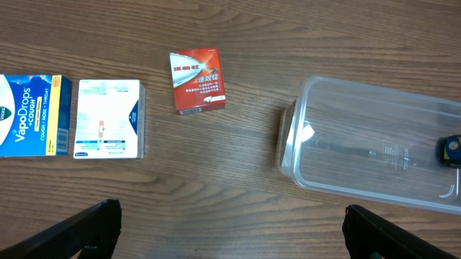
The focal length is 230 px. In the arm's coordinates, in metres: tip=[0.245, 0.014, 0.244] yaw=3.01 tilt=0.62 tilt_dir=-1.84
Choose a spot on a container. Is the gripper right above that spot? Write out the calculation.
Container: at (362, 130)
Going straight down, the gripper lands at: (214, 179)
Offset right in the picture ≈ 0.236 m
Offset up in the picture ≈ 0.078 m
Picture right, in the arm's axes = (cos(yaw), sin(yaw)) = (cos(3.01), sin(3.01)) = (-0.991, 0.131)
Picture up, in the arm's axes = (-sin(yaw), cos(yaw)) = (-0.131, -0.991)
Move = offset right * picture right + offset up * picture up = 0.236 * (-0.991, 0.131) + 0.078 * (-0.131, -0.991) = (-0.244, -0.046) m
Goal = tip + move = (0.245, 0.014) + (-0.244, -0.046) = (0.001, -0.032) m
Length of the move = sqrt((-0.244)^2 + (-0.046)^2) = 0.248 m
Lined up (within 0.02 m)? 0.248 >= 0.02, so no
